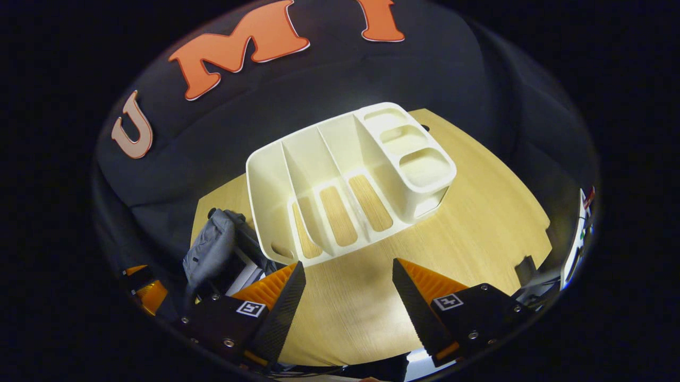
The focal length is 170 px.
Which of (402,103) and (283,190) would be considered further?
(402,103)

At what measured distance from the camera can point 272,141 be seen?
20.88 inches

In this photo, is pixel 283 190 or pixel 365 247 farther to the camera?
pixel 283 190

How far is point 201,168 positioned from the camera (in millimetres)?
472

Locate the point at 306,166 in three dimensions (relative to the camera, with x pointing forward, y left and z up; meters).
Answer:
(0.393, 0.080, 0.077)

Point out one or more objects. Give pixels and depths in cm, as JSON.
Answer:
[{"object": "bookshelf", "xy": [345, 180], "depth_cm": 43.4}]

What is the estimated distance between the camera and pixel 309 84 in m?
0.384

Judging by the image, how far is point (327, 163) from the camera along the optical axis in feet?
1.313

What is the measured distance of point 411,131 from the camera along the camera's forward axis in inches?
10.88

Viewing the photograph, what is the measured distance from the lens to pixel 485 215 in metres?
0.282

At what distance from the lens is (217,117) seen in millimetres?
356

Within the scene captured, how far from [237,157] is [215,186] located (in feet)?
0.640

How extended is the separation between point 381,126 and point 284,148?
7.86 inches

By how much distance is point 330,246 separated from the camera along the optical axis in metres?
0.344

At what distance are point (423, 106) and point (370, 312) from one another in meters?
0.806

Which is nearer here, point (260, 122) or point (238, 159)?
point (260, 122)

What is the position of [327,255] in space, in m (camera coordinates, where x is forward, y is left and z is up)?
(0.333, 0.028, -0.142)

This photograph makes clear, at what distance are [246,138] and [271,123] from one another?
0.333ft
